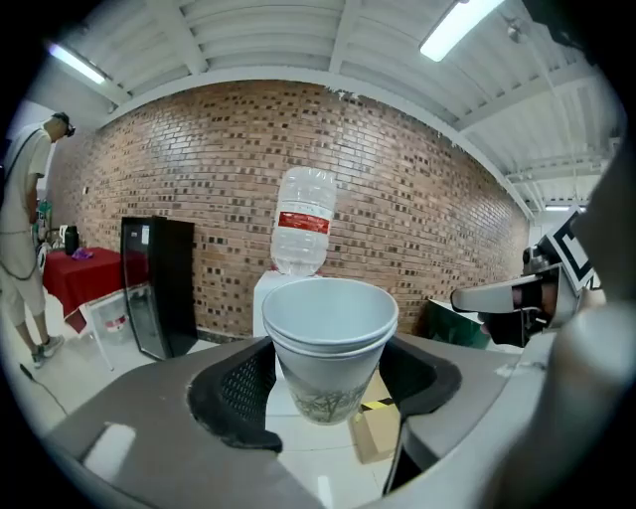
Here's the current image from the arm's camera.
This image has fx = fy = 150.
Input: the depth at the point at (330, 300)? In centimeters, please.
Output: 11.1 cm.
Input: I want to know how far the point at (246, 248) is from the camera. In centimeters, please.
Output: 101.1 cm.
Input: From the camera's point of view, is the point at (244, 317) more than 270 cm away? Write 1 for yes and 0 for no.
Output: 0
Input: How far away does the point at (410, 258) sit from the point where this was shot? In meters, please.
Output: 1.201 m.
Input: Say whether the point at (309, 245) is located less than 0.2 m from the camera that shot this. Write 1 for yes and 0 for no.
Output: 0
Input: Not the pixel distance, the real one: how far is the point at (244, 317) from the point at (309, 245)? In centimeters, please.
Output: 93.7 cm.
